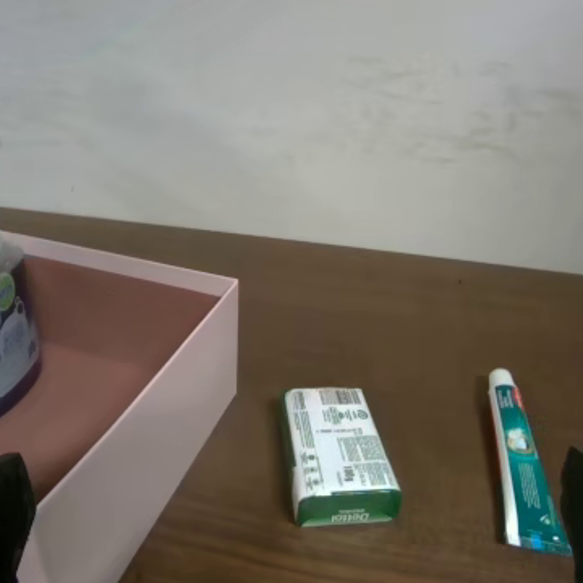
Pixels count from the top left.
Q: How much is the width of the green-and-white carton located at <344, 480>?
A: Something like 5.4 cm.
